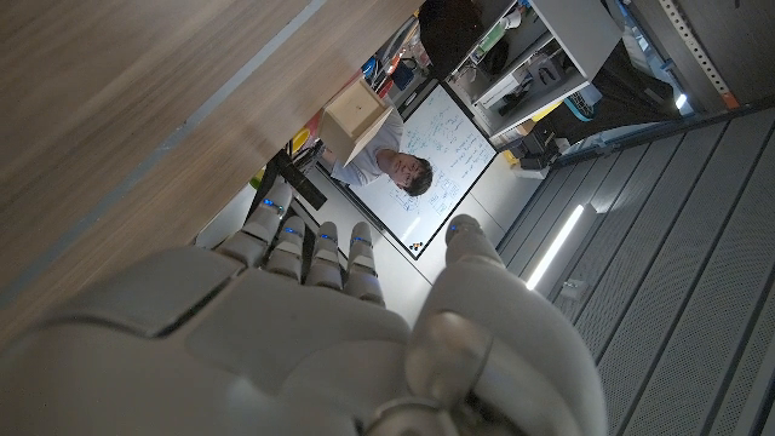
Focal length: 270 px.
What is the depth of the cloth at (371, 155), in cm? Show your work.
Real span: about 41.0 cm
Endpoints: (344, 182), (402, 127)
Span in pixels = sqrt((402 - 344)^2 + (182 - 127)^2) = 80 px
Depth = focal length * real span / span in pixels = 270 * 41.0 / 80 = 138.4 cm
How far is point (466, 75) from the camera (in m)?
2.275
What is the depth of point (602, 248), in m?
1.724
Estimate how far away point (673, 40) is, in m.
1.563
